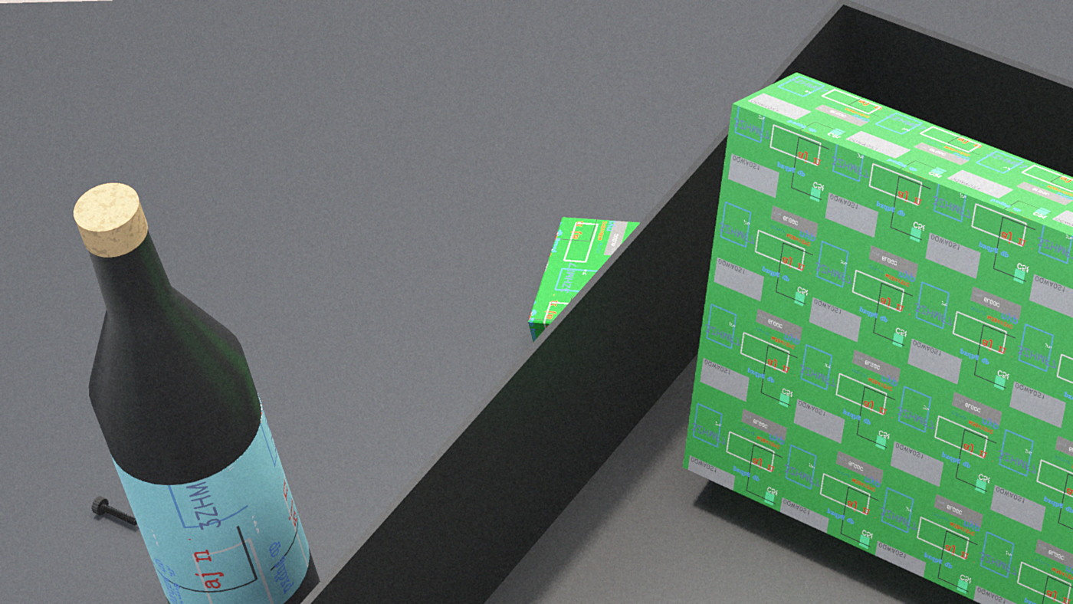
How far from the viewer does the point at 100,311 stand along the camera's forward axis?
195.0 centimetres

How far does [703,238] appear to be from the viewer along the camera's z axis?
1.810m

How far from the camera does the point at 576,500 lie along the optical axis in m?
1.795

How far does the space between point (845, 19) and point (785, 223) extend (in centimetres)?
21.0

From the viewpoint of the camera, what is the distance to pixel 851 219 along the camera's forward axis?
1654mm

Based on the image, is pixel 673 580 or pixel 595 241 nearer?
pixel 673 580

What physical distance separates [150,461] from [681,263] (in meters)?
0.317

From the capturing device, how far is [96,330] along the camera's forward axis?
1.940 meters

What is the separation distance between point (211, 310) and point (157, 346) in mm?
330

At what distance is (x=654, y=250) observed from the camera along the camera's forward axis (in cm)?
177.2

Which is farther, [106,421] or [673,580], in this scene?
[673,580]

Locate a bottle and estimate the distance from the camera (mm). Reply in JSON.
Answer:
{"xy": [186, 427], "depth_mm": 1624}

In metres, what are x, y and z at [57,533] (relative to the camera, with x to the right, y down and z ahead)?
(-0.253, 0.122, 1.843)

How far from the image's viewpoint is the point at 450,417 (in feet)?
6.083

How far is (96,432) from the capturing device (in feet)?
6.194

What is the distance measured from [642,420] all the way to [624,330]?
0.225 feet

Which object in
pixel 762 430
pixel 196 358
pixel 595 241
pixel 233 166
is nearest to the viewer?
pixel 196 358

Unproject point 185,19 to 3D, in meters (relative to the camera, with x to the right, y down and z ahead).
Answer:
(-0.212, -0.171, 2.106)
